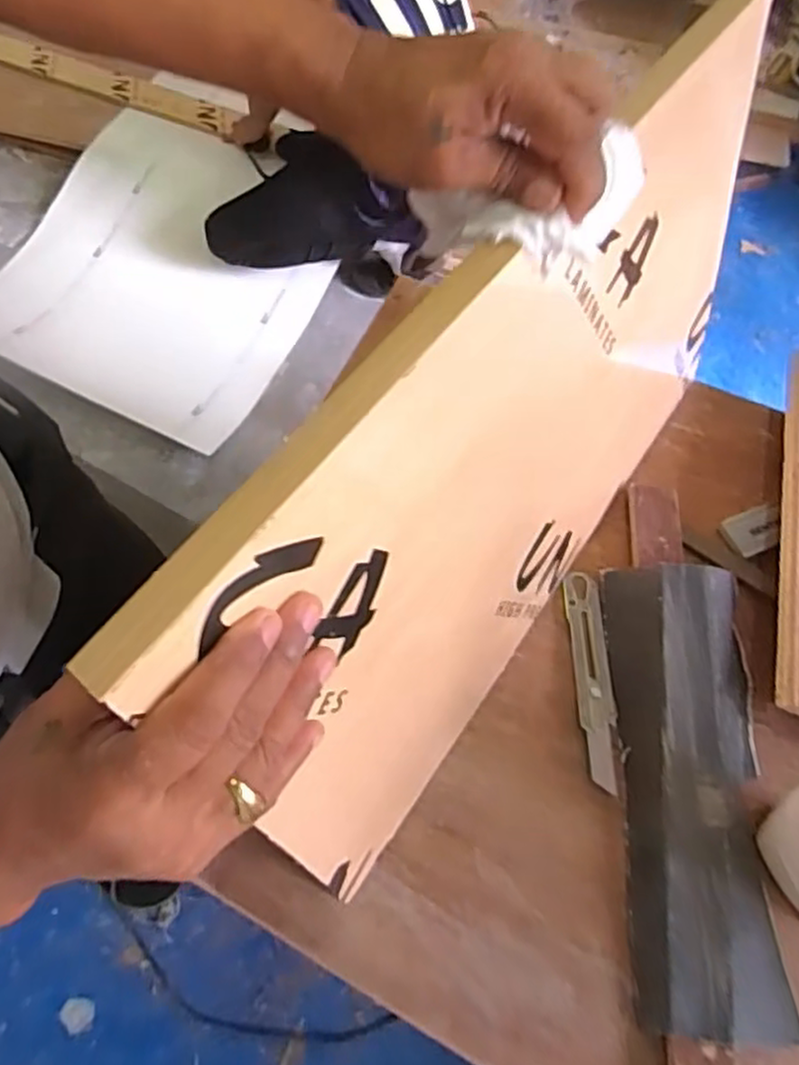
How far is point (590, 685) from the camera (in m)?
0.556
